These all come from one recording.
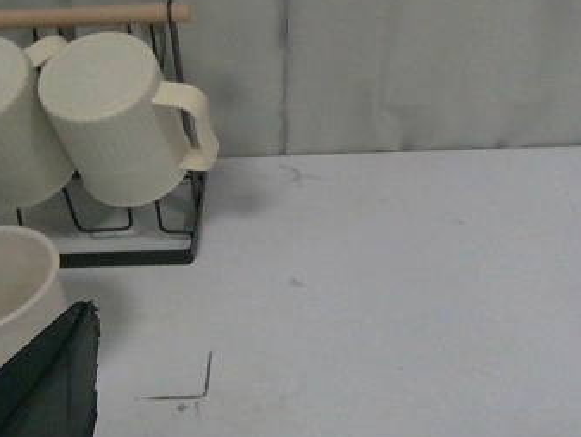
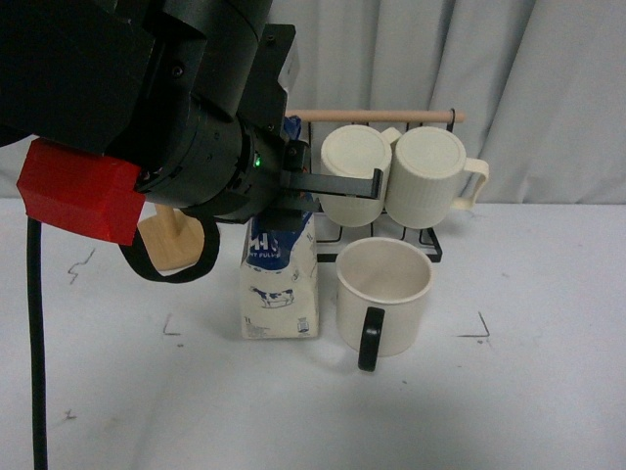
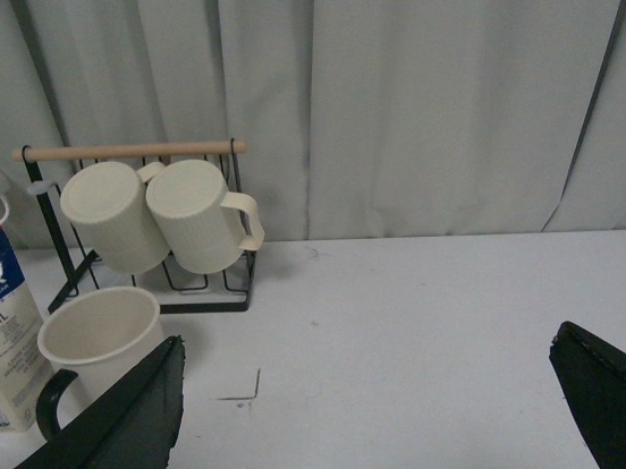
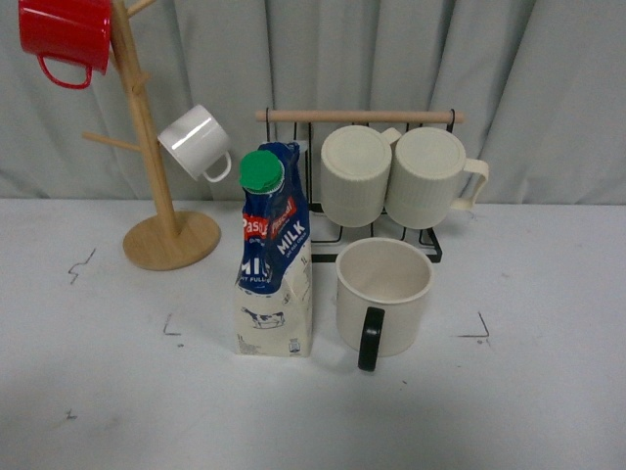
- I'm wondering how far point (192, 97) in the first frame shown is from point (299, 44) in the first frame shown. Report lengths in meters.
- about 0.160 m
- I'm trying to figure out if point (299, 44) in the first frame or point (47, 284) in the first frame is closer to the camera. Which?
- point (47, 284) in the first frame
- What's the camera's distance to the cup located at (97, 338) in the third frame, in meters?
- about 0.417 m
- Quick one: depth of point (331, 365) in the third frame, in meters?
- about 0.441 m
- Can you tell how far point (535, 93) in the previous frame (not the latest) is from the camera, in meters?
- about 0.509 m
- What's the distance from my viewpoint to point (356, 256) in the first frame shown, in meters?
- about 0.523 m
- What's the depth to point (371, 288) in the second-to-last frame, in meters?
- about 0.547 m
